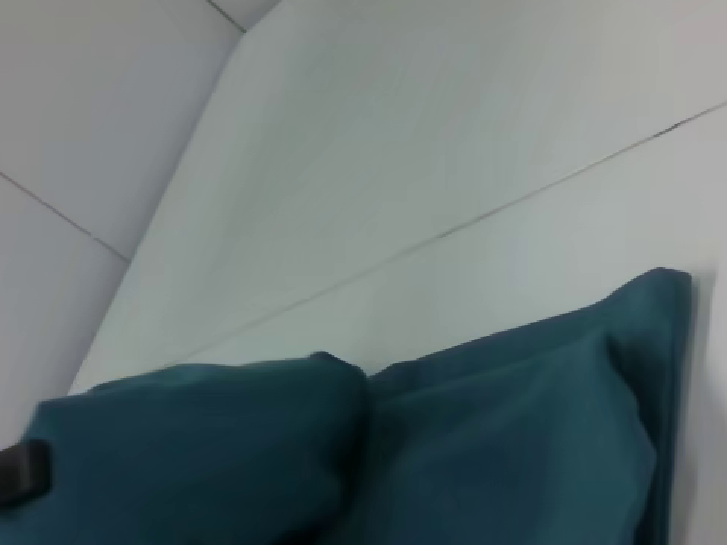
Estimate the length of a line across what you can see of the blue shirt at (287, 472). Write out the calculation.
Physical span: about 23.4 cm
Opposite edges: (52, 472), (673, 472)
Span in pixels = 673 - 52 = 621 px
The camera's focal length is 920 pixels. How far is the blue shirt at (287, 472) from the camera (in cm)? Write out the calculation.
Distance from the camera = focal length * physical span / span in pixels = 920 * 23.4 / 621 = 34.7 cm
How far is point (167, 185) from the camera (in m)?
1.116
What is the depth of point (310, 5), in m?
1.056
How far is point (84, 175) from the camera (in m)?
1.052
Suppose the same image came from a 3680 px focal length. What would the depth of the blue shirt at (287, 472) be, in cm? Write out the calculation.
Distance from the camera = focal length * physical span / span in pixels = 3680 * 23.4 / 621 = 138.7 cm
